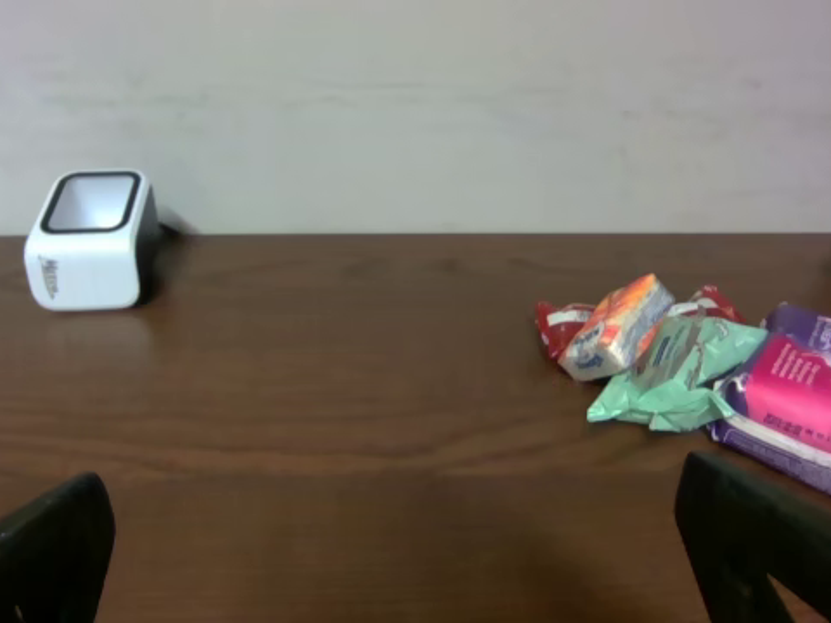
Operator: how far to the mint-green packet seen at <657, 395> from the fingertips
Roughly is fine. Say it as you would aloud.
Robot: twenty-nine centimetres
Operator: Along the gripper's pointing direction, how far is the fingertip plane from the red snack packet seen at <561, 321>? Roughly is fine. Say it as you would aloud.
Robot: thirty centimetres
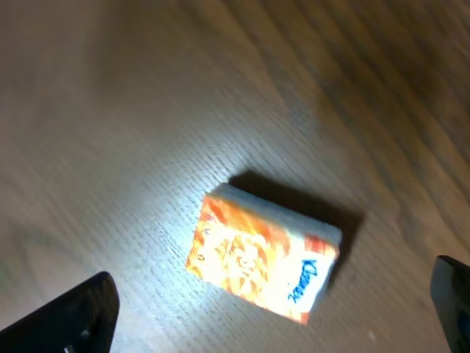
Operator: how far to the orange-red packet seen at <263, 253> from the fingertips
Roughly is fine. Say it as you would aloud.
Robot: seven centimetres
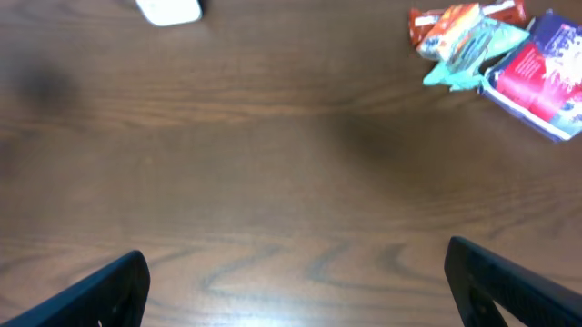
Operator: how far to the pink-purple pack seen at <532, 84> from the fingertips
Roughly is fine. Say it as you would aloud.
Robot: forty-one centimetres
